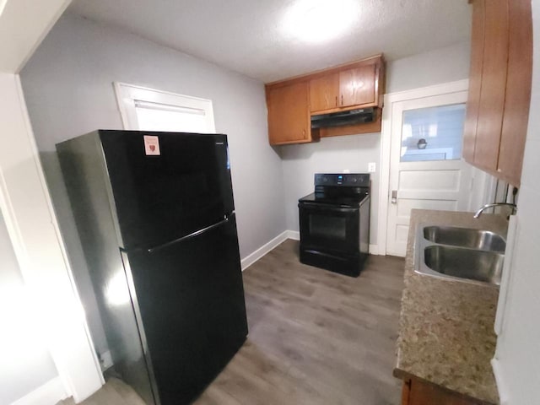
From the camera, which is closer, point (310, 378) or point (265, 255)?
point (310, 378)

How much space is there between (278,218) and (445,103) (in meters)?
2.47

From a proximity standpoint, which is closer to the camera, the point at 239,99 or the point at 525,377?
the point at 525,377

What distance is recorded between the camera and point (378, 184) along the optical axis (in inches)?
113

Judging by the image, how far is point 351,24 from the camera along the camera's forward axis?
171cm

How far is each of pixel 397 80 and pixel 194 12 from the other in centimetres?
223

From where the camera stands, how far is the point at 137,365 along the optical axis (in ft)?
4.18

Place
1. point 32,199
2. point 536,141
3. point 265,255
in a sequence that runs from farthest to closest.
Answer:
point 265,255 > point 32,199 > point 536,141

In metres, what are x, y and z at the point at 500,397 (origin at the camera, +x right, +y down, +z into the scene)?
(0.53, 0.45, 0.51)

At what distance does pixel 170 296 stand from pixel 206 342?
455 millimetres

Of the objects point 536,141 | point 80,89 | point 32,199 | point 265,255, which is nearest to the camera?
point 536,141

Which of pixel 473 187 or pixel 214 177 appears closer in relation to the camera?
pixel 214 177

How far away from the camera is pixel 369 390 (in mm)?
1375

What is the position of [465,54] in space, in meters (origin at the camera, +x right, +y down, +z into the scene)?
(1.91, -1.45, 2.17)

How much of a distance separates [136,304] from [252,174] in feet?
6.82

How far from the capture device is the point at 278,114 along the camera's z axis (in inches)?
120

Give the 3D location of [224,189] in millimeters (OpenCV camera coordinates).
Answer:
(-301, -87, 1479)

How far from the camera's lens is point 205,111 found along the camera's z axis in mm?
2258

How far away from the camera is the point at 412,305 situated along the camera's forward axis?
0.88 meters

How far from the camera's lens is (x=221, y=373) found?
1551 millimetres

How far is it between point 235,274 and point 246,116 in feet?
6.49

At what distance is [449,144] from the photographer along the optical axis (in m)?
2.41

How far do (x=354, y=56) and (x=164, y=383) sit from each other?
3085 mm
